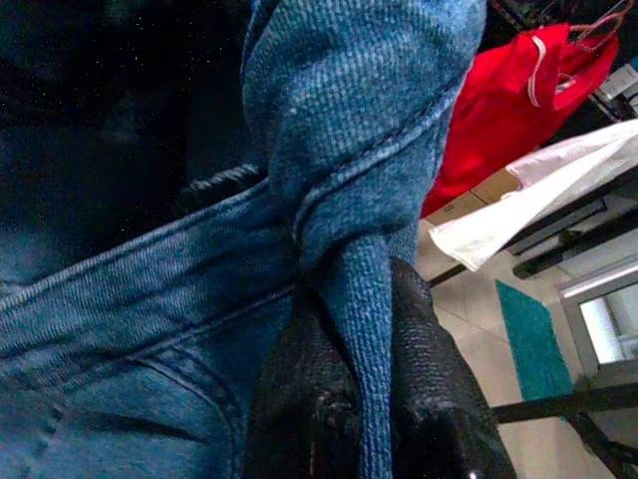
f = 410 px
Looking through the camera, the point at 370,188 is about 0.07 meters away.
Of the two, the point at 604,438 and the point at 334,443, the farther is the point at 604,438.
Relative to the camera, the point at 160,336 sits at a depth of 0.11 meters.
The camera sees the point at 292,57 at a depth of 0.07 meters.
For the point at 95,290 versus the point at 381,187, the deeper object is the point at 95,290.
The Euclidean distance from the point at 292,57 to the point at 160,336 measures 0.08 meters.
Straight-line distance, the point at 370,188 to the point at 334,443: 0.04 meters.
